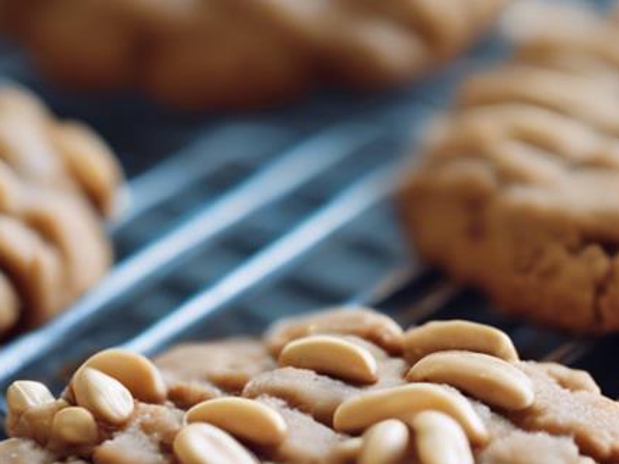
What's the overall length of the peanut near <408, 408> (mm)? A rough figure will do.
13

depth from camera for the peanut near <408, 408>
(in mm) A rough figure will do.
235

